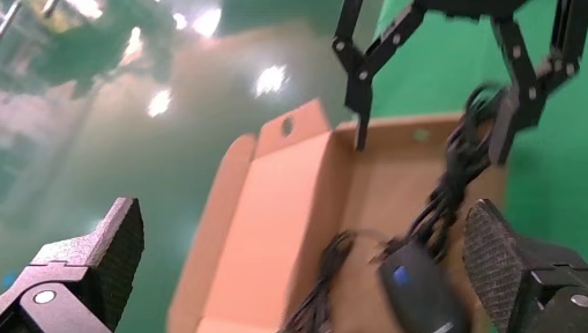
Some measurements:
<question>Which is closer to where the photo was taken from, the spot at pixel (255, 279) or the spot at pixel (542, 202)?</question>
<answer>spot at pixel (542, 202)</answer>
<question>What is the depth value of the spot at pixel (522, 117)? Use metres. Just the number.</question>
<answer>0.358</answer>
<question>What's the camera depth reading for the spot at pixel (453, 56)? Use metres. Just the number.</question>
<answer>0.589</answer>
